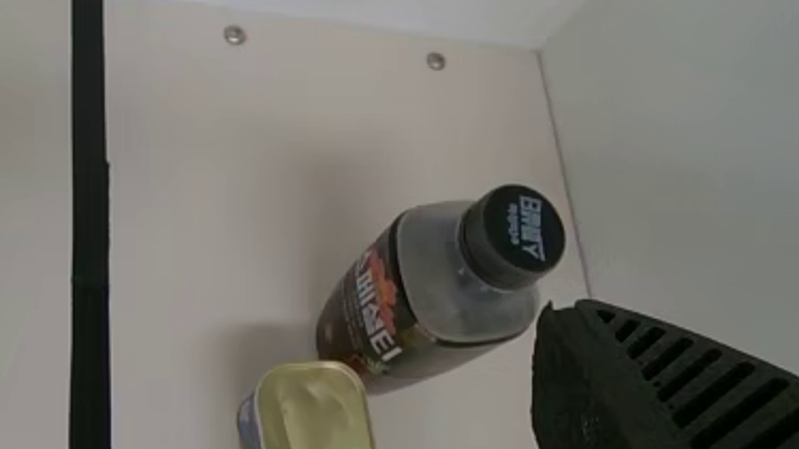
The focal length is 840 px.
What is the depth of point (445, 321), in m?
0.349
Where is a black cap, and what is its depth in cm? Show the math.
Location: (513, 227)
Edges: (485, 196), (538, 276)
Apparent span = √((538 − 485)² + (276 − 196)²) = 96 px
Real span ≈ 3.7 cm
Distance = focal length × real span ÷ apparent span = 840 × 3.7 ÷ 96 = 32.4 cm
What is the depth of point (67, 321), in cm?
42.4
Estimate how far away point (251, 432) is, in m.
0.406
